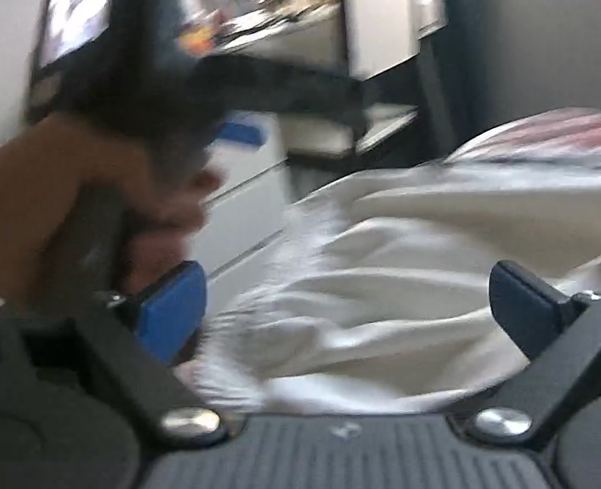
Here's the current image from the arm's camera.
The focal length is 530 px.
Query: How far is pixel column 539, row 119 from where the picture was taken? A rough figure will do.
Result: 66 cm
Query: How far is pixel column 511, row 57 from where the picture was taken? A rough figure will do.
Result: 178 cm
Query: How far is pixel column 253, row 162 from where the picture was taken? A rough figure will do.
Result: 135 cm
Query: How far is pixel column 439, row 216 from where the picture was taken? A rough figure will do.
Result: 48 cm
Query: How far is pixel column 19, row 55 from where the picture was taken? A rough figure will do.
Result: 133 cm
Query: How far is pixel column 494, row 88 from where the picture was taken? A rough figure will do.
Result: 190 cm
